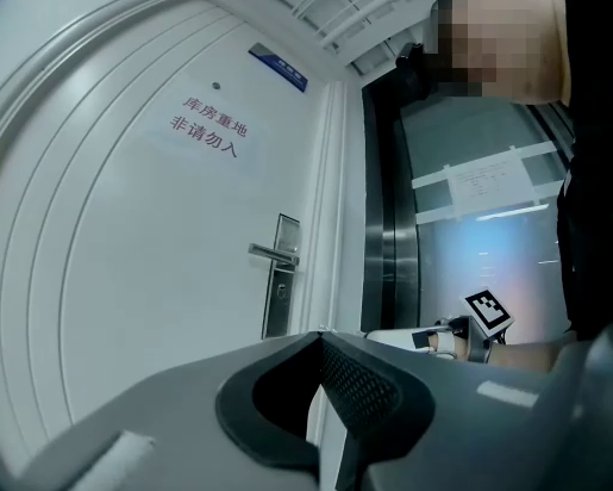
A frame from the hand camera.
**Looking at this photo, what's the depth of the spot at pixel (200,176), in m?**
Around 0.374 meters.

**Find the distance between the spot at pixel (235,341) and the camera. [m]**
Around 0.369 meters.

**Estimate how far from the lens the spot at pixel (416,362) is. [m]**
Around 0.064 meters.

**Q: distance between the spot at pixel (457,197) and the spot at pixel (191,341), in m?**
Around 0.992 meters.

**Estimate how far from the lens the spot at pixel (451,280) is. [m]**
Around 0.543 meters.

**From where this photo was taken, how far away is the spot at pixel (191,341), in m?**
Around 0.309 meters.

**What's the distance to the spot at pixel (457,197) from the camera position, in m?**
Around 0.591 meters.

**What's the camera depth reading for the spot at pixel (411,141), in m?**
Around 0.829 meters.

